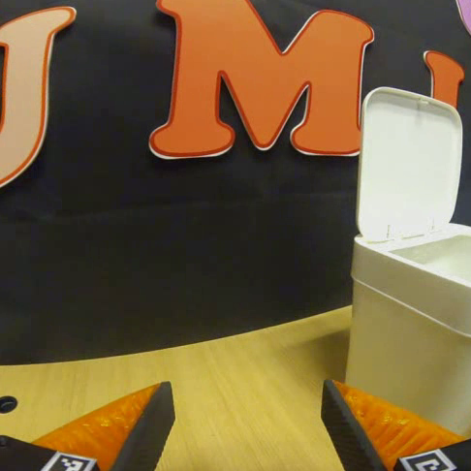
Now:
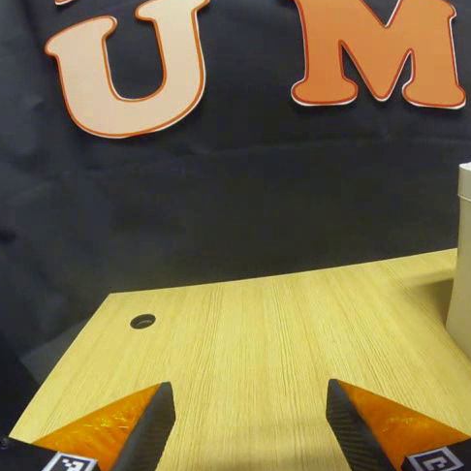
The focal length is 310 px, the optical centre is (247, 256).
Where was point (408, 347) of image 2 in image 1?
[299, 452]
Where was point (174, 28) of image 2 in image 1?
[25, 56]
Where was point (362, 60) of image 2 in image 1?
[245, 97]
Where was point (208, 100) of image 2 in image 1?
[50, 151]
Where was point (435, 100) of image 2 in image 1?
[329, 146]
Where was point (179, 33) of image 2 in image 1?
[28, 62]
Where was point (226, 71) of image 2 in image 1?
[78, 112]
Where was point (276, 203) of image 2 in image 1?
[129, 278]
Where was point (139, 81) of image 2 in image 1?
out of view
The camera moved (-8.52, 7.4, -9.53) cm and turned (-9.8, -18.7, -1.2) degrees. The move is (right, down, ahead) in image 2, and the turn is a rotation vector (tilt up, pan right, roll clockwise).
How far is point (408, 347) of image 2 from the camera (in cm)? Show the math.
In image 1: (299, 452)
Lens distortion: too large to triangulate
Depth ≈ 43.1 cm
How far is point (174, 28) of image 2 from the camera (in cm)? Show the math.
In image 1: (25, 56)
Lens distortion: too large to triangulate
Depth ≈ 38.5 cm
